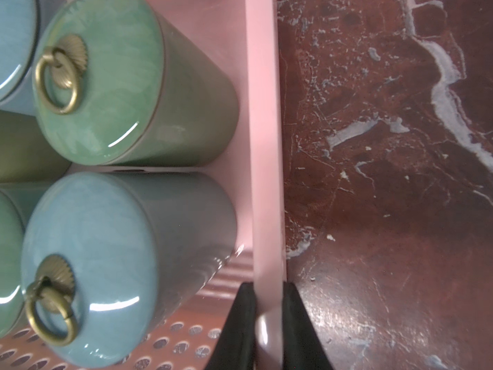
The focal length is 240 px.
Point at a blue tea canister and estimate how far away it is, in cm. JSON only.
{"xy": [129, 239], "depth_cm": 9.6}
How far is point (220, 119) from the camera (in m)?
0.153
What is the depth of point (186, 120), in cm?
12.2
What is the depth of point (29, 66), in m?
0.126
